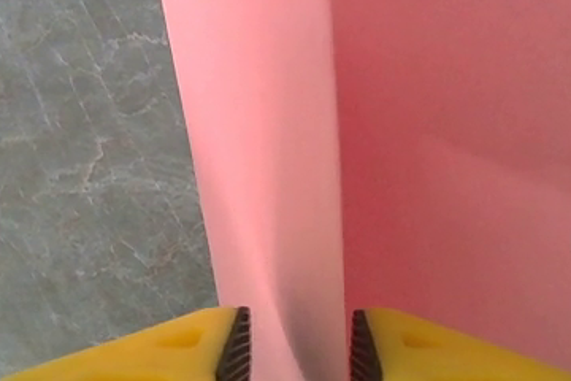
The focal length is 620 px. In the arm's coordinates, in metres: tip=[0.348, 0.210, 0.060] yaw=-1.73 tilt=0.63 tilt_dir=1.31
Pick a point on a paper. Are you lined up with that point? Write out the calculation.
Paper: pixel (386, 76)
Where the gripper would land if it went straight down: (411, 223)
Offset right in the image ≈ -0.008 m
Offset up in the image ≈ 0.029 m
Image right, in the arm's axes = (cos(yaw), sin(yaw)) = (cos(-1.73), sin(-1.73)) = (-0.159, -0.987)
Image up, in the arm's axes = (-sin(yaw), cos(yaw)) = (0.987, -0.159)
Move = offset right × image right + offset up × image up = -0.008 × (-0.159, -0.987) + 0.029 × (0.987, -0.159) = (0.030, 0.003) m
Target = tip + move = (0.348, 0.210) + (0.030, 0.003) = (0.378, 0.213) m
Length of the move = √(0.030² + 0.003²) = 0.030 m
Lined up (within 0.02 m)? 0.030 ≥ 0.02, so no
